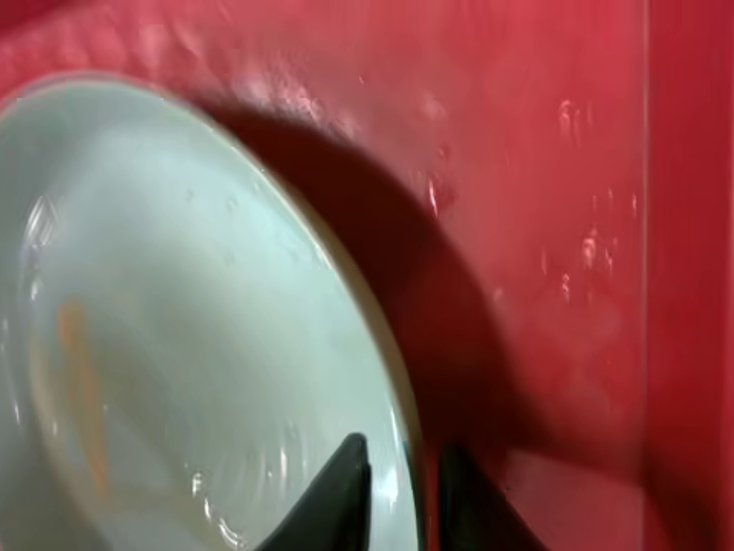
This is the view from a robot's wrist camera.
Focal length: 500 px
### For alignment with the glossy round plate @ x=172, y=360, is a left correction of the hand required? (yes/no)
Yes

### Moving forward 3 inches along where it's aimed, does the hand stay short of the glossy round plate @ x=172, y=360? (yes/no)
No

